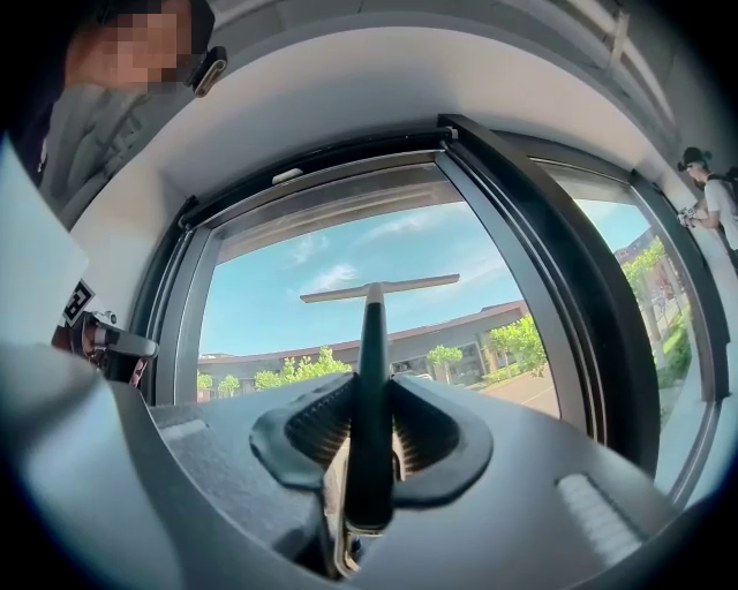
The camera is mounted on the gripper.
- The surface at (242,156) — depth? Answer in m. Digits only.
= 0.347
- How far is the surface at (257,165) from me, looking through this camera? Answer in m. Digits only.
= 0.385
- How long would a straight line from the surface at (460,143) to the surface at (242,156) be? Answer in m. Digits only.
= 0.562
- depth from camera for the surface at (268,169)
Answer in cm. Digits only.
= 32.3
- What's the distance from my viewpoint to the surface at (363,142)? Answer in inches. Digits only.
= 11.8
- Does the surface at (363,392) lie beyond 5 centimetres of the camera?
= Yes
